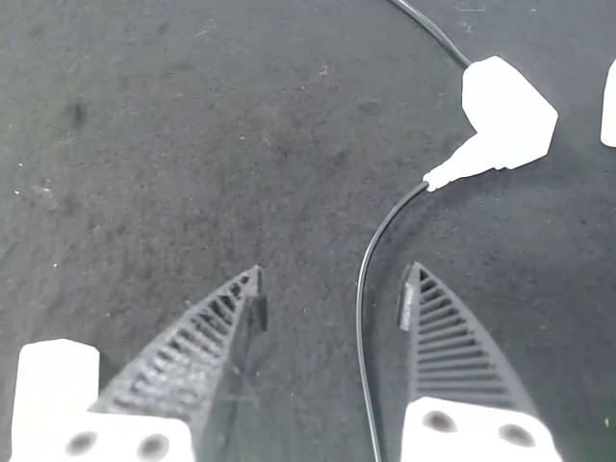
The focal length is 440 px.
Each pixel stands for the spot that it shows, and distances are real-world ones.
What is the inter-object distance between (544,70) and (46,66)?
317mm

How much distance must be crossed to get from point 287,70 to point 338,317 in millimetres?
152

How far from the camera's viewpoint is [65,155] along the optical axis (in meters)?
0.267

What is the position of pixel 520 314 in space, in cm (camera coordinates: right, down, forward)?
(8.6, 3.6, 17.4)

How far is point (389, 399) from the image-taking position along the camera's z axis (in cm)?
17.1

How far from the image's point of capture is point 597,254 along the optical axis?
178 millimetres

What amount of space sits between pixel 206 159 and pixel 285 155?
45 mm

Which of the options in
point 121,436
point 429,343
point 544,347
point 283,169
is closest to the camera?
point 121,436

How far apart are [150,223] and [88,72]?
5.43 inches

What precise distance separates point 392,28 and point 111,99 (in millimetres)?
180

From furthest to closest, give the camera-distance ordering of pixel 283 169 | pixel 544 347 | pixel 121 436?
pixel 283 169 → pixel 544 347 → pixel 121 436

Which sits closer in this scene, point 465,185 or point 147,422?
point 147,422

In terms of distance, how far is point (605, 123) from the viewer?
20.3 centimetres

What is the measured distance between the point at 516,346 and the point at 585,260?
0.154ft

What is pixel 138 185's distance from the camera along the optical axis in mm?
246

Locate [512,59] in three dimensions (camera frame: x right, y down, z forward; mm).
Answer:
(110, -86, 230)

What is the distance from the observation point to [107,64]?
29.7 cm

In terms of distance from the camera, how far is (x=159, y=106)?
270mm

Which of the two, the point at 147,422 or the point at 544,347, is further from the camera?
the point at 544,347

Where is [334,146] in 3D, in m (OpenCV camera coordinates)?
(0.017, -0.041, 0.229)

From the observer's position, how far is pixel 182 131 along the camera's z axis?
257mm

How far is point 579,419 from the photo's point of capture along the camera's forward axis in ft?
0.508

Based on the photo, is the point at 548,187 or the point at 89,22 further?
the point at 89,22
